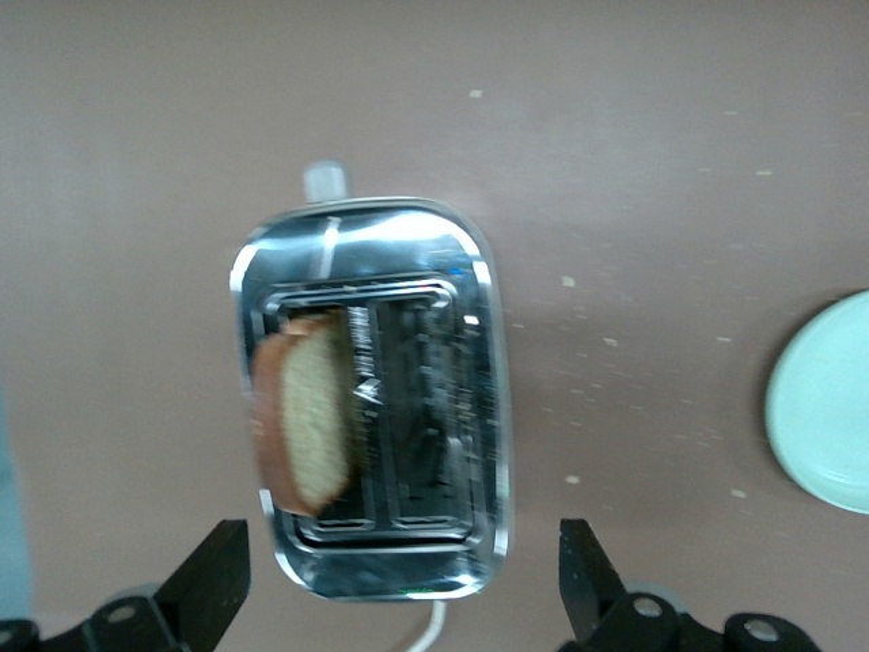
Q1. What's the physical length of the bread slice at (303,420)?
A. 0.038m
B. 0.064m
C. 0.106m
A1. C

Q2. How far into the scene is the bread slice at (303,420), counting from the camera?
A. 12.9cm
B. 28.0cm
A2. B

